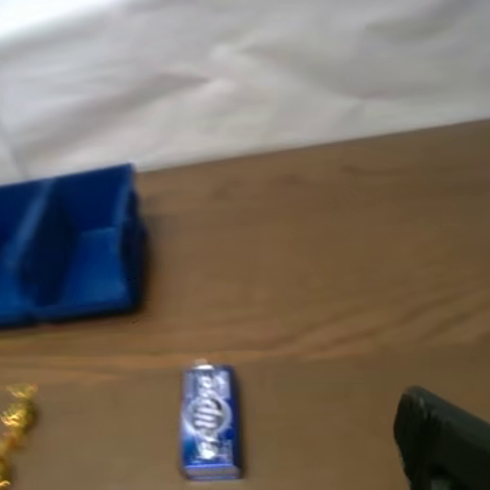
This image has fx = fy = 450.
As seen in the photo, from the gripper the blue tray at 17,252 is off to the left.
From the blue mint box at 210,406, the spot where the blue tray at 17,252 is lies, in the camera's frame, 0.169 metres left, 0.108 metres up and 0.086 metres forward.
